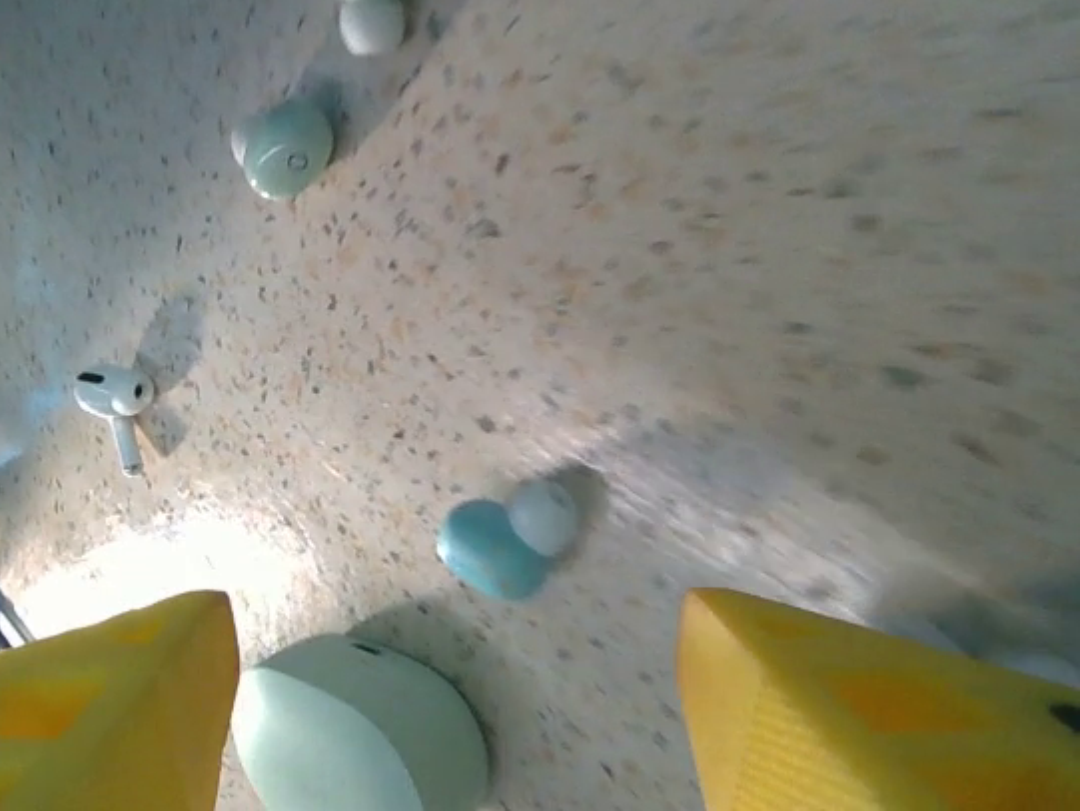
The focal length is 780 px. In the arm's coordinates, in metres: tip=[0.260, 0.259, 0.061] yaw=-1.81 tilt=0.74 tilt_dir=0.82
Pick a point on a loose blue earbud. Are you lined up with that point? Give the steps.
Loose blue earbud: pixel (496, 548)
Where the gripper would land if lowered straight down: (637, 515)
Gap right in the picture ≈ -0.021 m
Gap up in the picture ≈ -0.007 m
Picture right, in the arm's axes = (cos(yaw), sin(yaw)) = (cos(-1.81), sin(-1.81)) = (-0.237, -0.972)
Picture up, in the arm's axes = (-sin(yaw), cos(yaw)) = (0.972, -0.237)
Move = gap right × picture right + gap up × picture up = -0.021 × (-0.237, -0.972) + (-0.007) × (0.972, -0.237) = (-0.002, 0.022) m
Goal = tip + move = (0.260, 0.259) + (-0.002, 0.022) = (0.258, 0.281) m
Length of the move = √((-0.002)² + 0.022²) = 0.022 m
Lined up (within 0.02 m)? 0.022 ≥ 0.02, so no
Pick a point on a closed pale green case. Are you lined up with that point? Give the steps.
Closed pale green case: pixel (364, 724)
Where the gripper would land if lowered straight down: (637, 515)
Gap right in the picture ≈ -0.045 m
Gap up in the picture ≈ -0.045 m
Picture right, in the arm's axes = (cos(yaw), sin(yaw)) = (cos(-1.81), sin(-1.81)) = (-0.237, -0.972)
Picture up, in the arm's axes = (-sin(yaw), cos(yaw)) = (0.972, -0.237)
Move = gap right × picture right + gap up × picture up = -0.045 × (-0.237, -0.972) + (-0.045) × (0.972, -0.237) = (-0.033, 0.054) m
Goal = tip + move = (0.260, 0.259) + (-0.033, 0.054) = (0.227, 0.313) m
Length of the move = √((-0.033)² + 0.054²) = 0.063 m
Lined up (within 0.02 m)? 0.063 ≥ 0.02, so no
